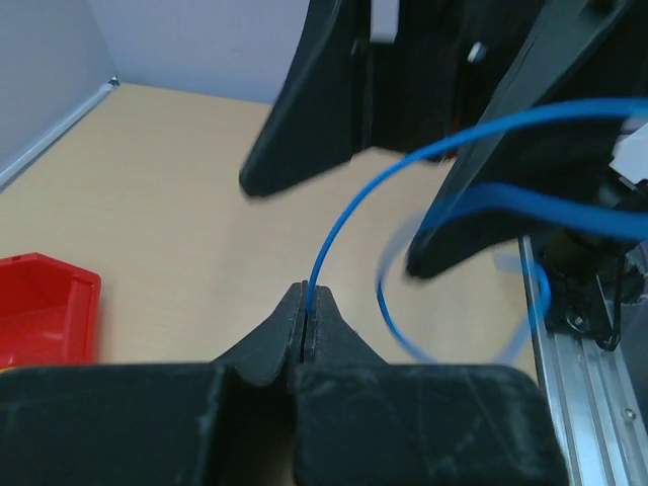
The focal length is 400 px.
The point at (421, 71) — depth? [centimeters] 16.0 centimeters
Estimate how far the point at (243, 142) lies from the point at (0, 139) in the physical scene. [centimeters] 34.0 centimeters
How far off is the point at (250, 302) from whoever took this picture? [centimeters] 44.8 centimeters
The point at (239, 32) is less than 50 centimeters from camera, true? (yes/no) no
What's the range from the camera to the point at (604, 353)? [centimeters] 42.9 centimeters
